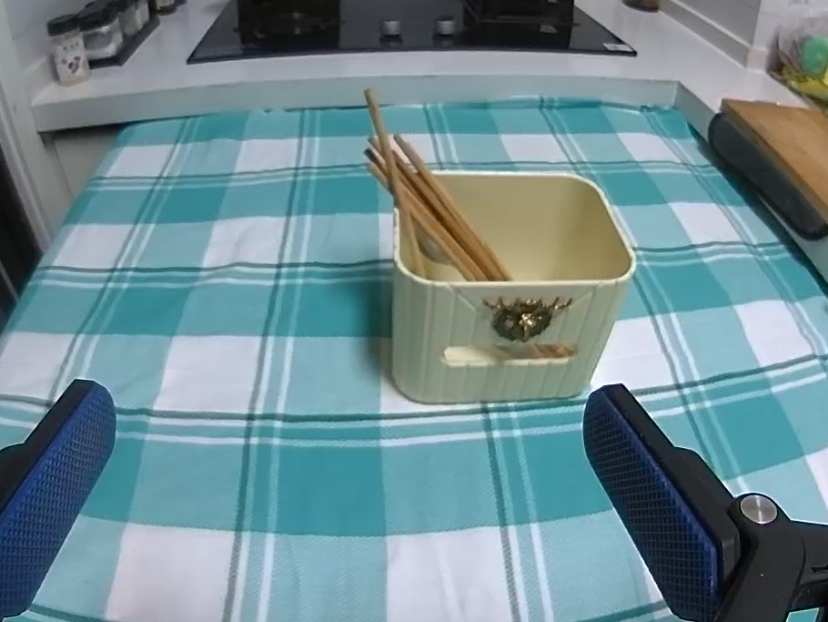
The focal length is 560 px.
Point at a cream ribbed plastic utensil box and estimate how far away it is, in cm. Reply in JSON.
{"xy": [530, 337], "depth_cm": 35.1}
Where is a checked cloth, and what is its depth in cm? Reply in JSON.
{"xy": [302, 563], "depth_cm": 30.6}
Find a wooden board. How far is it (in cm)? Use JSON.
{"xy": [812, 152], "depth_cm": 53.1}
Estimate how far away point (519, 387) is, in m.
0.39
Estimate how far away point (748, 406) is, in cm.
36.2
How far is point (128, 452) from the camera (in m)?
0.37
